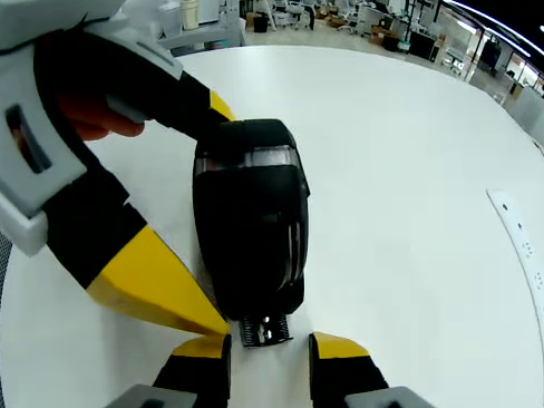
<question>What is the distance between the camera and the point at (410,45)?</question>
<answer>3261 mm.</answer>
<question>Which is closest to the camera between the tape measure at pixel (250,221) and the point at (404,113)?</question>
<answer>The tape measure at pixel (250,221).</answer>
<question>Depth reading at the point at (323,264)?</question>
<answer>151 mm.</answer>
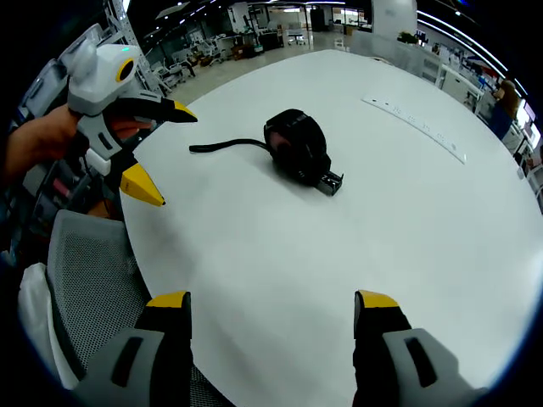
<question>What is the distance between the camera and the blade hook at pixel (332,182)?</question>
<answer>220 mm.</answer>
<question>Which is closest to the camera between the point at (167,172) and the point at (264,306)?</question>
<answer>The point at (264,306).</answer>
<question>Depth reading at the point at (281,332)?</question>
<answer>159 mm.</answer>
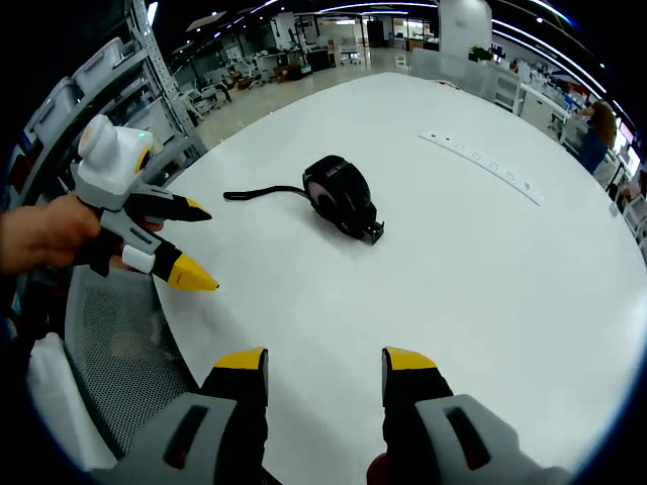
<question>What is the distance between the camera and the point at (300,239)?</question>
<answer>278 mm.</answer>
<question>Which is closest to the camera between the white power strip at pixel (480,162) and the tape measure at pixel (342,195)?</question>
<answer>The tape measure.</answer>
<question>Depth reading at the point at (342,292)?</question>
<answer>232 mm.</answer>
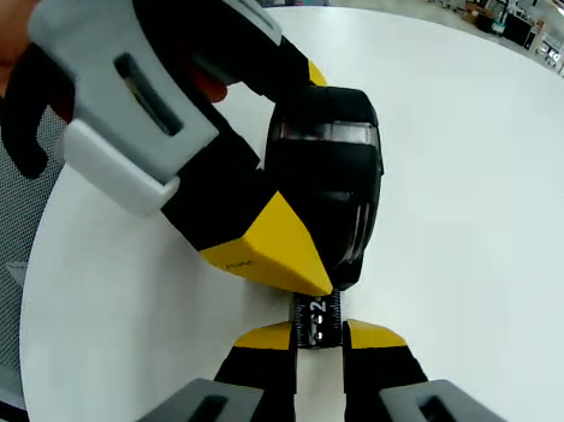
<question>What is the distance between the camera and the black tape measure at pixel (325,176)?</question>
<answer>83 mm.</answer>
<question>Which is closest to the camera between the point at (265,297) and the point at (378,60)?</question>
<answer>The point at (265,297).</answer>
<question>Depth reading at the point at (420,108)?</question>
<answer>211 mm.</answer>
